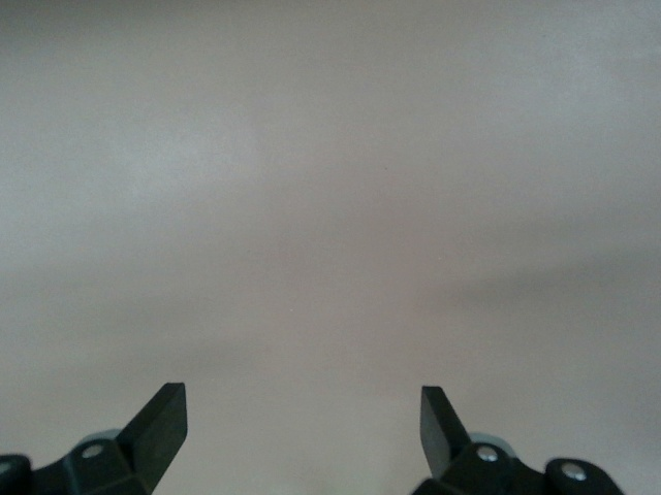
[INFO] the spot at (495, 328) z-depth: 548 mm
[INFO] real distance the spot at (308, 260) to the spot at (42, 106): 415 mm
[INFO] depth of the spot at (286, 373): 589 mm
[INFO] estimated 3D distance, the spot at (495, 328) to the spot at (296, 69): 432 mm
[INFO] the spot at (296, 69) range from camera: 500 mm
